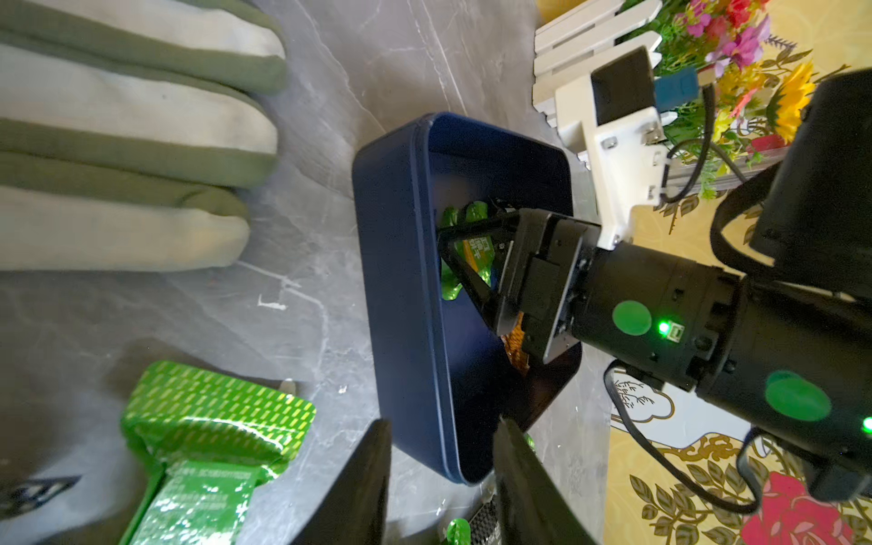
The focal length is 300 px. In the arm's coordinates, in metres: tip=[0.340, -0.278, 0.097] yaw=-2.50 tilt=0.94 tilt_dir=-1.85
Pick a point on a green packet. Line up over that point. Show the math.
Green packet: at (213, 430)
Going straight down, the gripper lands at: (307, 375)
Gap right in the image ~ -0.040 m
Gap up in the image ~ -0.011 m
Image right, in the arm's axes = (cos(yaw), sin(yaw)) = (cos(-2.50), sin(-2.50)) = (-0.801, -0.598)
Image up, in the arm's axes = (-sin(yaw), cos(yaw)) = (0.598, -0.801)
Move = gap right * image right + gap up * image up = -0.040 * (-0.801, -0.598) + (-0.011) * (0.598, -0.801) = (0.025, 0.033) m
New position = tip + move = (0.340, -0.278) + (0.025, 0.033) = (0.365, -0.245) m
Length of the move = sqrt(0.025**2 + 0.033**2) = 0.041 m
Lined up before moving (within 0.02 m)? 0.041 >= 0.02, so no
